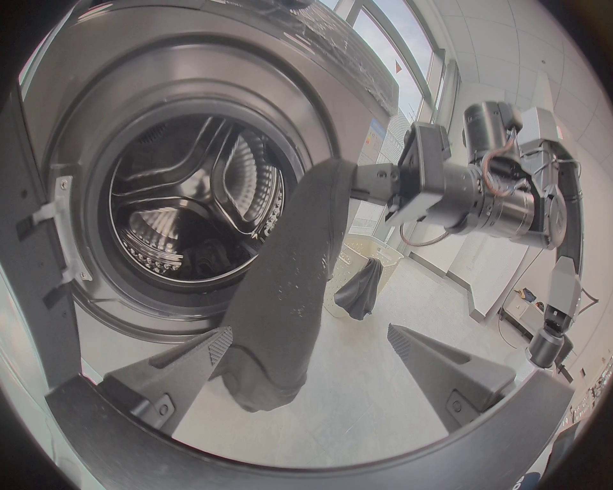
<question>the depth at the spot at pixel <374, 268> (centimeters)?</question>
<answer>About 57.2 centimeters</answer>
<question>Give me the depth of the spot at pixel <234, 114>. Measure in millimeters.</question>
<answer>About 141 millimeters</answer>
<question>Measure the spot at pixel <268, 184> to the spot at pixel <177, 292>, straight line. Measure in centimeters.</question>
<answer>About 42.4 centimeters</answer>
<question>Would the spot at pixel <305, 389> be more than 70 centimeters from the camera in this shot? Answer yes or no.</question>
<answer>No</answer>
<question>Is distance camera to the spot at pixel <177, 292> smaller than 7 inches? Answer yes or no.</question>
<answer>No</answer>
